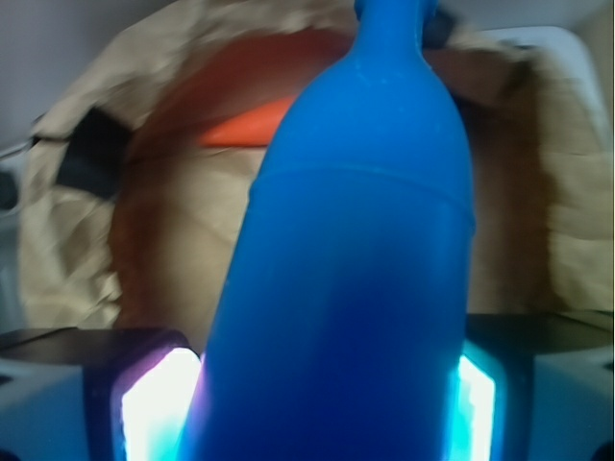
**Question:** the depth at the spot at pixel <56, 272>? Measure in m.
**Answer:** 0.126 m

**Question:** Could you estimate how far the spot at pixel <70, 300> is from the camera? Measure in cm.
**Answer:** 12.9 cm

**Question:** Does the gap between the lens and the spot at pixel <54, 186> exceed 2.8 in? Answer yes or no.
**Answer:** Yes

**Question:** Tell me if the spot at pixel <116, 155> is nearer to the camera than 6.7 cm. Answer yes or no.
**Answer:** No

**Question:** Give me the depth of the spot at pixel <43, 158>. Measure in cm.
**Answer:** 12.0 cm

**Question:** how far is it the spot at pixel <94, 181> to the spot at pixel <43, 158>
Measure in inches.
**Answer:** 0.8 in

